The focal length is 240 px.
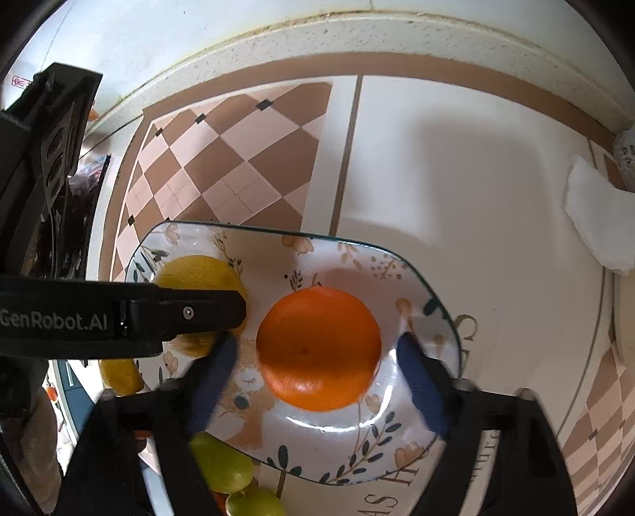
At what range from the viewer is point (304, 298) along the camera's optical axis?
0.357 ft

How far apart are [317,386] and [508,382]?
0.132 metres

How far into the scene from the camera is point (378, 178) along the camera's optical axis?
149 millimetres

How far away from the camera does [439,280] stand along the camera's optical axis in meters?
0.134

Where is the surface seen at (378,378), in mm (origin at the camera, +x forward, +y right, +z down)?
(134, 37, 65)

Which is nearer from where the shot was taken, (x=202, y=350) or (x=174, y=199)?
(x=202, y=350)

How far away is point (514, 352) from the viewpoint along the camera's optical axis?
0.114m

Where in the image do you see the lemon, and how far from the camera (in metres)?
(199, 274), 0.120 metres

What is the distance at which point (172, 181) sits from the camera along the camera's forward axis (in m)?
0.212

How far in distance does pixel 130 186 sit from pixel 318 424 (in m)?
0.345

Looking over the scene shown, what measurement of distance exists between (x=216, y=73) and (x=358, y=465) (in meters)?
0.386

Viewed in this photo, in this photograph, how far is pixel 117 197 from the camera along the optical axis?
0.255 m

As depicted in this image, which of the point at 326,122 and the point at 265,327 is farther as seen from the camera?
the point at 326,122

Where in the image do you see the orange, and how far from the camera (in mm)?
[318, 345], 97 mm

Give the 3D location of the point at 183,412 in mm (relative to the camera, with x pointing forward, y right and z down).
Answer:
(62, -44, 47)

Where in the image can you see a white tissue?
[595,222]

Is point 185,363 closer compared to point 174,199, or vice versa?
point 185,363

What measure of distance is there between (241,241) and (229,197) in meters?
0.058

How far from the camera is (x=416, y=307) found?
0.116 metres

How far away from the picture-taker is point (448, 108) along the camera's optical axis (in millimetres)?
133
